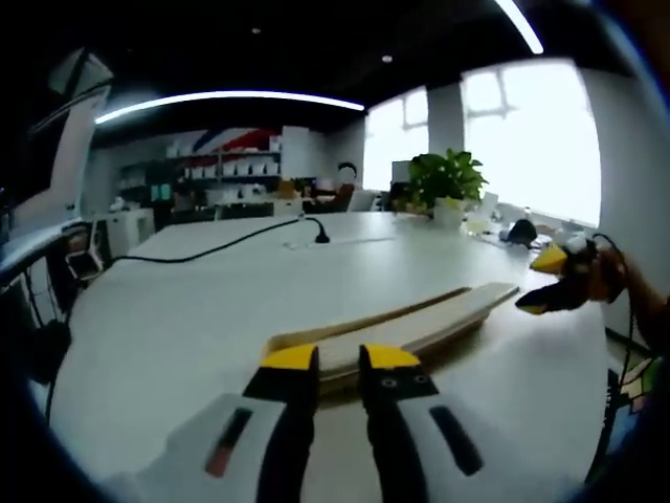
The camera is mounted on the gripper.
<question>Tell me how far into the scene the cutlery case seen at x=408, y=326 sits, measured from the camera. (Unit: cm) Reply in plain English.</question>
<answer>In camera coordinates, the cutlery case seen at x=408, y=326 has a depth of 14.6cm.</answer>
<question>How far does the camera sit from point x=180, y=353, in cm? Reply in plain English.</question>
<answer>Measured from the camera, point x=180, y=353 is 13.6cm away.</answer>
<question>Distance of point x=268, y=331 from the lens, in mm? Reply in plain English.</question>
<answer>The z-distance from the camera to point x=268, y=331 is 190mm.</answer>
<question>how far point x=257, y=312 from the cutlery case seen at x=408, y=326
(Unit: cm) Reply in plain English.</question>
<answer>The actual distance between point x=257, y=312 and the cutlery case seen at x=408, y=326 is close to 16.0cm.</answer>
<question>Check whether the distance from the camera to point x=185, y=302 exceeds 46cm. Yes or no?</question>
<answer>no</answer>
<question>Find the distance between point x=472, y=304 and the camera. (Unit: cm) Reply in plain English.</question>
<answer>Seen from the camera, point x=472, y=304 lies at a depth of 16.6cm.</answer>
